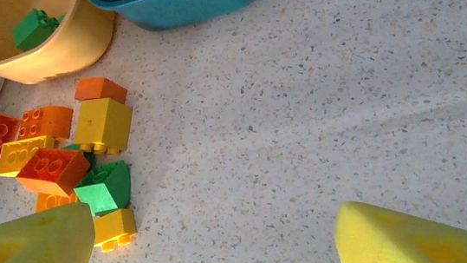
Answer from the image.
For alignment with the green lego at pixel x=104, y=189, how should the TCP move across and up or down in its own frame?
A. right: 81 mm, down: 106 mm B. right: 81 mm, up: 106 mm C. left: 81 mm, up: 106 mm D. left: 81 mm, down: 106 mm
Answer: D. left: 81 mm, down: 106 mm
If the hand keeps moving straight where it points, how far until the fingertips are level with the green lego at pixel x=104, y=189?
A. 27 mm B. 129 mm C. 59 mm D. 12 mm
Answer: B. 129 mm
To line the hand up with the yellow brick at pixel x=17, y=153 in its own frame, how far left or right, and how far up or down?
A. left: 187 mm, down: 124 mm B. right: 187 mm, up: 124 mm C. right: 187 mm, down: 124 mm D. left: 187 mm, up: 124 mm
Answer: A. left: 187 mm, down: 124 mm
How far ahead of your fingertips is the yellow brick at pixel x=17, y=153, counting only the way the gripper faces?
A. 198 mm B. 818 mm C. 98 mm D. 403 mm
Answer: A. 198 mm
